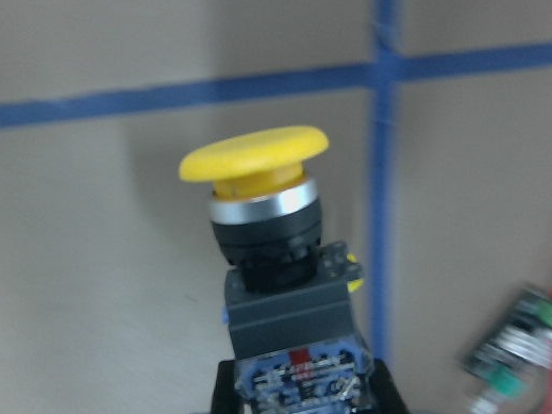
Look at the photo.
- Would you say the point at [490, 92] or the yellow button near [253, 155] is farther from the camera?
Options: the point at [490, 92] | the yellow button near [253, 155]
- the point at [490, 92]
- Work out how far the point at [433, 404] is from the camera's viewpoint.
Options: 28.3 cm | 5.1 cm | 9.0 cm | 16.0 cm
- 28.3 cm
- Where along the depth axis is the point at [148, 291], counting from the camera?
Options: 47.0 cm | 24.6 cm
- 24.6 cm
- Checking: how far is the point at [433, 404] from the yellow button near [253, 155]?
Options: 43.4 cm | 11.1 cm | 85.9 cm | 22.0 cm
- 22.0 cm
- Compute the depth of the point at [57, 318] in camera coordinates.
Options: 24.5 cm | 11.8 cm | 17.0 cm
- 24.5 cm
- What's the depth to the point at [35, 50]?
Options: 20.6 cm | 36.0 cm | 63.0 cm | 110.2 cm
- 20.6 cm
